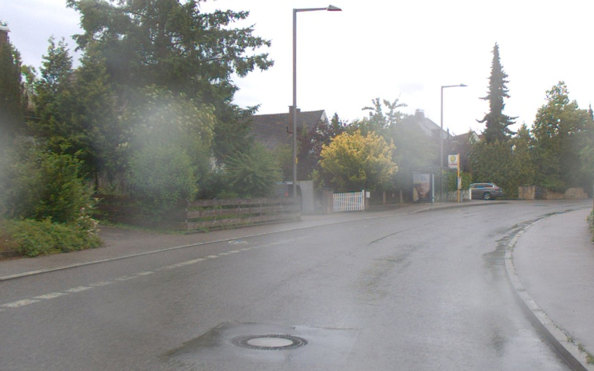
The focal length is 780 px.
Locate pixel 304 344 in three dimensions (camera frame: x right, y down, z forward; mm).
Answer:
(76, 1457, 7548)

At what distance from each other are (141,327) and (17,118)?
21484 millimetres

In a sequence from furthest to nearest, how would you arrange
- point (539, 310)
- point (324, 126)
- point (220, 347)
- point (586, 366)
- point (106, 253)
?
point (324, 126) > point (106, 253) > point (539, 310) > point (220, 347) > point (586, 366)

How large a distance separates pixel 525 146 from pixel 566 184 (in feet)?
27.1

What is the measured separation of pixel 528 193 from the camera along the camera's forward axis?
71.2 m

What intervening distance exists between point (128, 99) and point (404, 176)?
2645 cm

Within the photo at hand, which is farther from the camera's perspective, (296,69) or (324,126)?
(324,126)

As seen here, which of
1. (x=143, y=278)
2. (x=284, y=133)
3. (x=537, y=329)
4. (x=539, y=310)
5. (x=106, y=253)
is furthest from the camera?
(x=284, y=133)

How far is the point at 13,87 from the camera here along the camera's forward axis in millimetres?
27653

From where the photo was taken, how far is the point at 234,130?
2964cm

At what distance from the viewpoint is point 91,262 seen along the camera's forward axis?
14.3m

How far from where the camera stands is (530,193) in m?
71.4

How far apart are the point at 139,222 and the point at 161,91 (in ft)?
18.6

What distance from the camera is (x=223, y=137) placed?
97.2ft

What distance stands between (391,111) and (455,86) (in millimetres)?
8340

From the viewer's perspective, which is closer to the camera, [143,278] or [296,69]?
[143,278]

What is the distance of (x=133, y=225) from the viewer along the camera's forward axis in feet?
74.5

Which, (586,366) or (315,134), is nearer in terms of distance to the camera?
(586,366)

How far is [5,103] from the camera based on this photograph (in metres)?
27.7

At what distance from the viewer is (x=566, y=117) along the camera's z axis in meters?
75.3

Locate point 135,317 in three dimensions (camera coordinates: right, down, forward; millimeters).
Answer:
(-1786, 1405, 8852)

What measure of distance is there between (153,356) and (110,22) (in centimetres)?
2464

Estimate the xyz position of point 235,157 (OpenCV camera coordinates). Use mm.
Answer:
(-2397, -1049, 30984)
